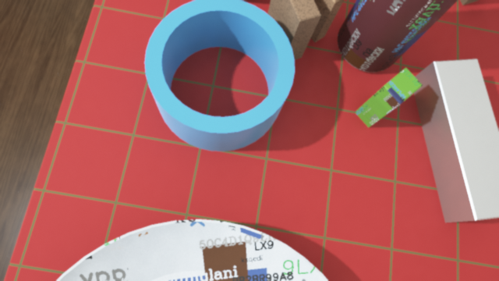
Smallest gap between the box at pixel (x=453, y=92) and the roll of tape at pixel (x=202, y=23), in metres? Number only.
0.108
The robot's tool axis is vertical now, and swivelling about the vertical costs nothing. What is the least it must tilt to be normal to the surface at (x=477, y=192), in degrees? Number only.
0
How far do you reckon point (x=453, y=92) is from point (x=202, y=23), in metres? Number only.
0.187
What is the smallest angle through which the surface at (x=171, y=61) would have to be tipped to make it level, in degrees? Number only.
90
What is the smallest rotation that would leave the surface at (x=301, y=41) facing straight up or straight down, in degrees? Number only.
90
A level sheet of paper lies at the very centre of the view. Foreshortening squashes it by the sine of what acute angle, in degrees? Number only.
74
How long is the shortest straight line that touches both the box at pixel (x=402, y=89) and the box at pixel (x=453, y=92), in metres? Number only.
0.025
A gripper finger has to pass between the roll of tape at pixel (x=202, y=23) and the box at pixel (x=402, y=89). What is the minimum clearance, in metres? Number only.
0.059
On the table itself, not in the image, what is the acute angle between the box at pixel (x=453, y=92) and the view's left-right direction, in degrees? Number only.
84
